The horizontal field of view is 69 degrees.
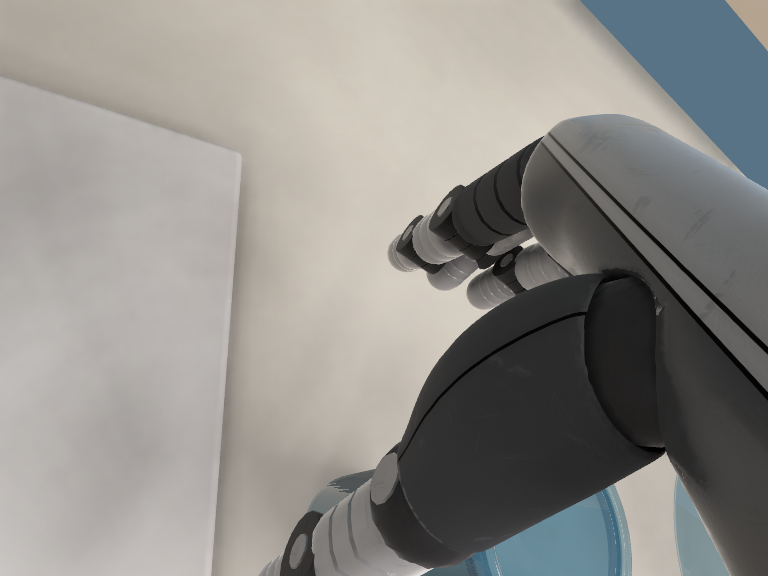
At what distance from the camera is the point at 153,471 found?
0.235 m

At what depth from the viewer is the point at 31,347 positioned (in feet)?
0.745

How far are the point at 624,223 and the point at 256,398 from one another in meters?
0.229

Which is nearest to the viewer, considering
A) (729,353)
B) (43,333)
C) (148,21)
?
(729,353)

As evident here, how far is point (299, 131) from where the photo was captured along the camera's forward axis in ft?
1.242

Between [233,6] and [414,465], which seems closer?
[414,465]

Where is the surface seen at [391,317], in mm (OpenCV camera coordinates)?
(5, 19, 364)

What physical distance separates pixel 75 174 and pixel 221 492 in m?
0.165

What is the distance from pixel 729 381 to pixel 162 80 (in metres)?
0.342

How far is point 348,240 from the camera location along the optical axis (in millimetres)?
367

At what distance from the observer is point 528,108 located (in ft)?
1.821

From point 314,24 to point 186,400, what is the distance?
12.11 inches

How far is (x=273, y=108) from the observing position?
14.69 inches

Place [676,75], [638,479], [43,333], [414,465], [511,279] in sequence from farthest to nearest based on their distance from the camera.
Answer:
[676,75] > [638,479] > [511,279] > [43,333] > [414,465]

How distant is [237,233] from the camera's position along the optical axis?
0.324m

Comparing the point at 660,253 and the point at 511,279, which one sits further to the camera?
the point at 511,279

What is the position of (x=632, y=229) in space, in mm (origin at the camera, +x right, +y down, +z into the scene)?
(47, -11, 106)

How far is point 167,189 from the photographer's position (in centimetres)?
28.5

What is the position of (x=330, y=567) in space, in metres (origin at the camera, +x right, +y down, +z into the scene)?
(-0.014, 0.075, 0.150)

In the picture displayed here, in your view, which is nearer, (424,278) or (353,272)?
(353,272)

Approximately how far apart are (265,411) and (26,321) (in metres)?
0.118

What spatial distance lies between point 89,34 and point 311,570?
0.313 m

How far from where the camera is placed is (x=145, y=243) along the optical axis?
10.58 inches
